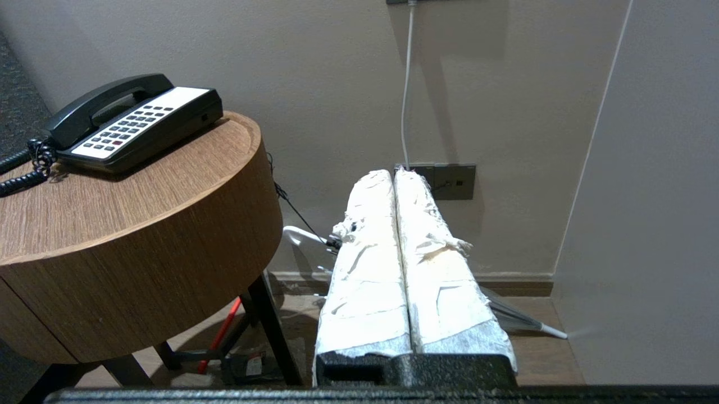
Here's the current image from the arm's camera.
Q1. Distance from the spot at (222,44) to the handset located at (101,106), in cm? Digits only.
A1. 24.6

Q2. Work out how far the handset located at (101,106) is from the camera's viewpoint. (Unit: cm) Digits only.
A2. 52.8

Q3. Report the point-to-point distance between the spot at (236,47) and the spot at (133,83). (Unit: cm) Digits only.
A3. 19.7

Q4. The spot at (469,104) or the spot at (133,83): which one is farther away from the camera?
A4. spot at (469,104)

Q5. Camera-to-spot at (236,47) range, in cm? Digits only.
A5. 67.3

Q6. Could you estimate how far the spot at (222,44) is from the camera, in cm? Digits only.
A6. 67.3

